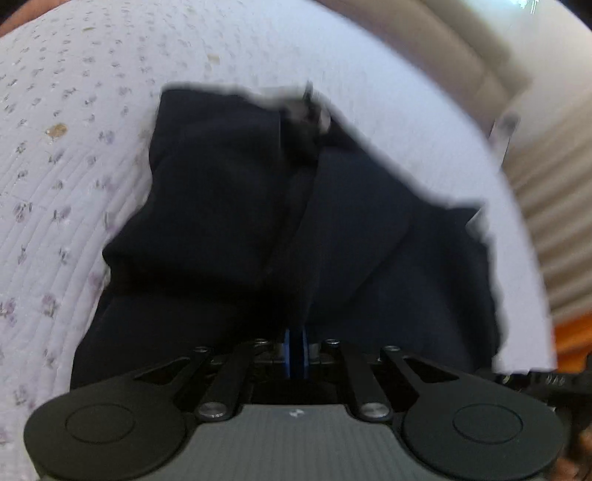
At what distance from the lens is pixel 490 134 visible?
1382 millimetres

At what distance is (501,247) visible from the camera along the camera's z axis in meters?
0.572

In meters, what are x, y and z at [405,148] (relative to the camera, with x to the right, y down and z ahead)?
(0.206, -0.212, 0.462)

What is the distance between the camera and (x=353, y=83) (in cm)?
49.5

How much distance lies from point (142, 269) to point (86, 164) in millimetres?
125

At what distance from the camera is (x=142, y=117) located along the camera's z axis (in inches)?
8.24

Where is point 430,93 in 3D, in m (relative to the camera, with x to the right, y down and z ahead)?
(0.582, -0.726, 0.932)

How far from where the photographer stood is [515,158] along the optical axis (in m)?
1.544

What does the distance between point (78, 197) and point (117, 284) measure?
0.088m

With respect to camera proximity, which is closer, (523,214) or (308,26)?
(308,26)

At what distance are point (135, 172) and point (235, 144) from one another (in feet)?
0.297

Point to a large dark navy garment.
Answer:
(259, 207)

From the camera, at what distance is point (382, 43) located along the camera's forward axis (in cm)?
101.3

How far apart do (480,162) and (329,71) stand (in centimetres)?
74.7

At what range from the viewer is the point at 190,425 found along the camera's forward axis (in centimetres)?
5.5

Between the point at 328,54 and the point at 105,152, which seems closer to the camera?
the point at 105,152

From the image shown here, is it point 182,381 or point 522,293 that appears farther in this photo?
point 522,293

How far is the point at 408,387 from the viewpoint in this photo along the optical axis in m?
0.069
